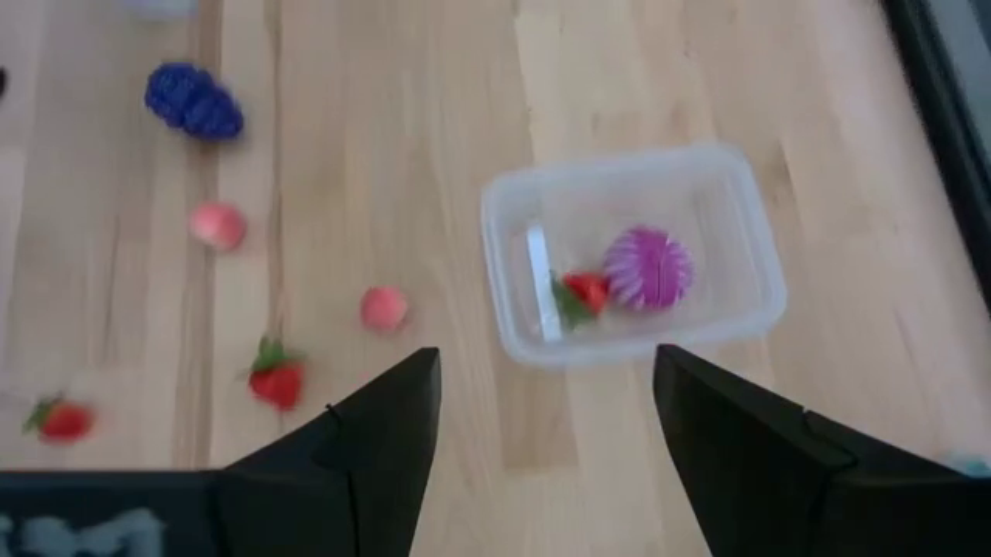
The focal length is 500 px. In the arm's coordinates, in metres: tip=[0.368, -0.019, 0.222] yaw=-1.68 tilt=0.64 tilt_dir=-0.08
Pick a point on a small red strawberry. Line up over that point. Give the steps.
Small red strawberry: at (584, 290)
Spot straight below the gripper: (519, 405)
Error right in the image ≈ 0.042 m
Error up in the image ≈ 0.071 m
Image right, in the arm's axes = (cos(yaw), sin(yaw)) = (cos(-1.68), sin(-1.68)) = (-0.109, -0.994)
Image up, in the arm's axes = (-sin(yaw), cos(yaw)) = (0.994, -0.109)
Move = error right · image right + error up · image up = 0.042 · (-0.109, -0.994) + 0.071 · (0.994, -0.109) = (0.066, -0.049) m
Target = tip + move = (0.368, -0.019) + (0.066, -0.049) = (0.434, -0.068) m
Length of the move = √(0.066² + (-0.049)²) = 0.082 m
Lined up before the move (within 0.02 m)? 0.082 ≥ 0.02, so no
